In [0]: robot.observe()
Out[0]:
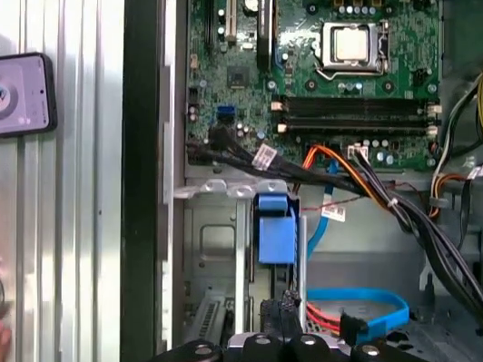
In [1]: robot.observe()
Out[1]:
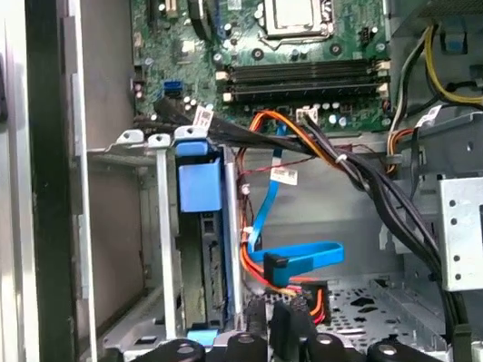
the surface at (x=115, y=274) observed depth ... 10.8 inches
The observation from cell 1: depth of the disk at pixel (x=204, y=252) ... 8.1 inches
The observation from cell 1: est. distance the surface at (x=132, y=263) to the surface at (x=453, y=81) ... 13.7 inches
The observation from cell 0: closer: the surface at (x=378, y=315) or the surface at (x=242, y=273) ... the surface at (x=242, y=273)
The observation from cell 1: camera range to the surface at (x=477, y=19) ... 12.4 inches
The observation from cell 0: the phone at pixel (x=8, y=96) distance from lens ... 14.2 inches
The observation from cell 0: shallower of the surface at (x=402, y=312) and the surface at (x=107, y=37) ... the surface at (x=402, y=312)
